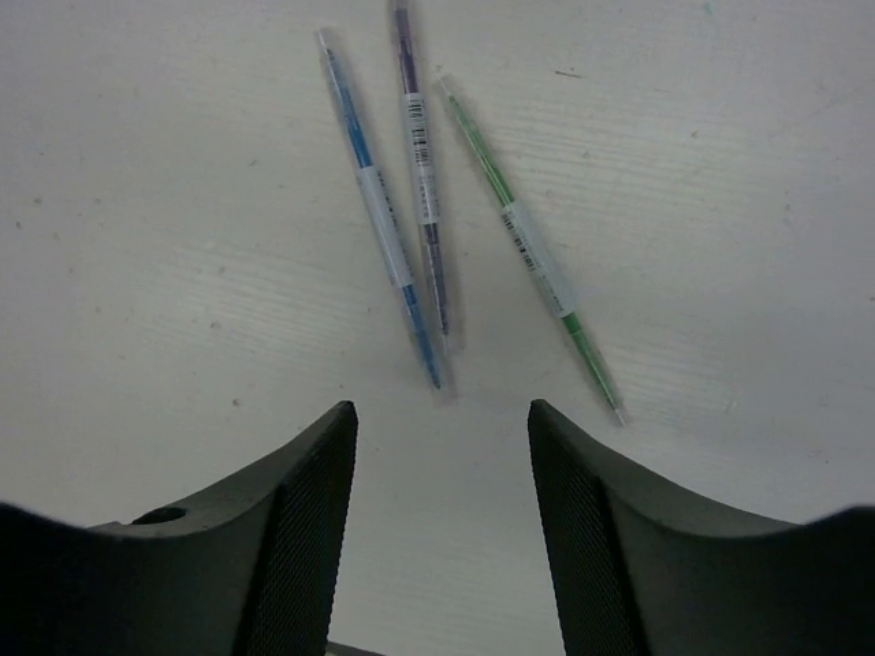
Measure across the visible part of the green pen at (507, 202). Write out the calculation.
Real size ≈ 15.4 cm
Edges: (440, 80), (627, 419)
Size in pixels = sqrt((627 - 440)^2 + (419 - 80)^2) = 387 px
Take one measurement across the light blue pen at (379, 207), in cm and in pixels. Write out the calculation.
Real size ≈ 14.8 cm
Edges: (320, 30), (439, 388)
Size in pixels = sqrt((439 - 320)^2 + (388 - 30)^2) = 377 px
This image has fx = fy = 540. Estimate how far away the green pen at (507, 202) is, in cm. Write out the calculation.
Distance from the camera = focal length * real size / size in pixels = 540 * 15.4 / 387 = 21.5 cm
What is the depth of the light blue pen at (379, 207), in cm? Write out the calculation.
Distance from the camera = focal length * real size / size in pixels = 540 * 14.8 / 377 = 21.2 cm
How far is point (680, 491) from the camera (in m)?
0.09
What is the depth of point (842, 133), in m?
0.19
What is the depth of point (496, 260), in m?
0.21
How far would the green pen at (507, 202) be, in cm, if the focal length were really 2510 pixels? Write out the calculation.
Distance from the camera = focal length * real size / size in pixels = 2510 * 15.4 / 387 = 99.9 cm
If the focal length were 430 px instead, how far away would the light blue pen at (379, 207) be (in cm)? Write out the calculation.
Distance from the camera = focal length * real size / size in pixels = 430 * 14.8 / 377 = 16.9 cm
